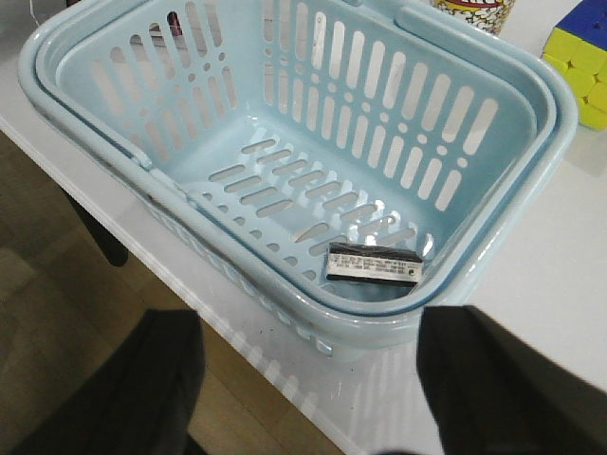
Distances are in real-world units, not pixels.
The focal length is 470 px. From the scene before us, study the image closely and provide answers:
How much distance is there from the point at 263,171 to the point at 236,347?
0.587ft

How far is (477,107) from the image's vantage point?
333 mm

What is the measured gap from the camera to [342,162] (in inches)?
18.59

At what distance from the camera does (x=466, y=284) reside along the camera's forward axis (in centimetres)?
21.9

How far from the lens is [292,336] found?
1.285 ft

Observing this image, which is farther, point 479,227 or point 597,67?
point 597,67

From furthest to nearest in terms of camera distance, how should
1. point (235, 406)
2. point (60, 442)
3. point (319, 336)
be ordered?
point (235, 406) > point (319, 336) > point (60, 442)

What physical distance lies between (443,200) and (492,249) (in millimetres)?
191

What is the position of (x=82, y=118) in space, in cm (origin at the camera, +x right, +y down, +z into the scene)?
(-12.6, -5.7, 27.3)

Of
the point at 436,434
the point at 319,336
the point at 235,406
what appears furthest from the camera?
the point at 235,406

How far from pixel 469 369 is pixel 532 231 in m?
0.406

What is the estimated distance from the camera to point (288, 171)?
18.77 inches

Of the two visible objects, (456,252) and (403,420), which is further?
(403,420)

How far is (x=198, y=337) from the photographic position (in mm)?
107

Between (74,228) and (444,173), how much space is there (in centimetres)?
125.8

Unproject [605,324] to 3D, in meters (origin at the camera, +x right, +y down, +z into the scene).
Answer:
(0.259, 0.092, 0.399)

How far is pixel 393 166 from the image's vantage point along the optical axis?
0.430 meters

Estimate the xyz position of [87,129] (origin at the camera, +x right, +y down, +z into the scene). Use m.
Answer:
(-0.120, -0.049, 0.265)

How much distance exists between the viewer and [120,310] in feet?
4.074

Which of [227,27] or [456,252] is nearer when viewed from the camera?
[456,252]

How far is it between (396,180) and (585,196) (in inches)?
7.73

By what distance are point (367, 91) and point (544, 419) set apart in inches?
13.67

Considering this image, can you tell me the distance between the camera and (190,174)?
47.1 cm
